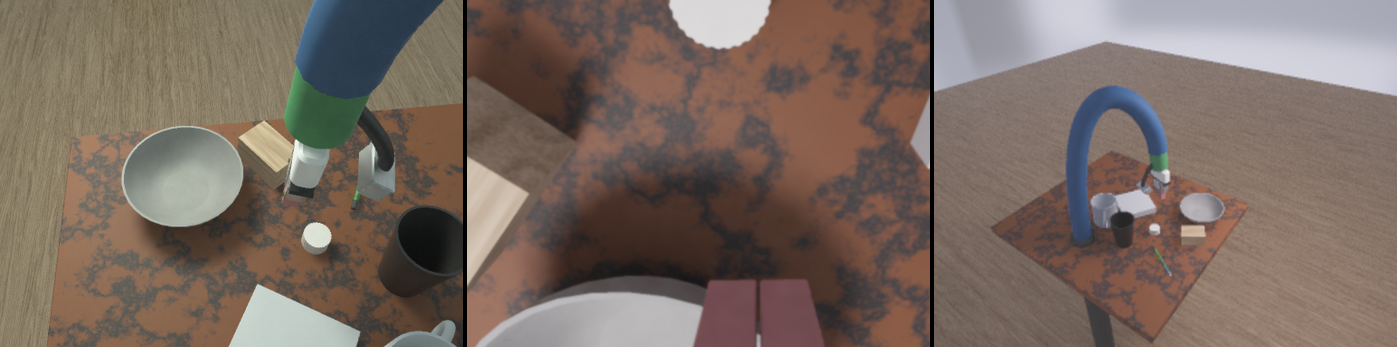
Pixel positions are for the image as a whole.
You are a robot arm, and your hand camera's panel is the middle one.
How far left or right should I steer the arm to line up with the bowl?
Options: right: 8.8 cm | left: 8.8 cm

left: 8.8 cm

Is the block at (477, 184) within a radius of 20 cm around the gripper fingertips?
Options: Yes | No

Yes

tell me up or down in the wrist image to point at the bowl
Options: up | down

down

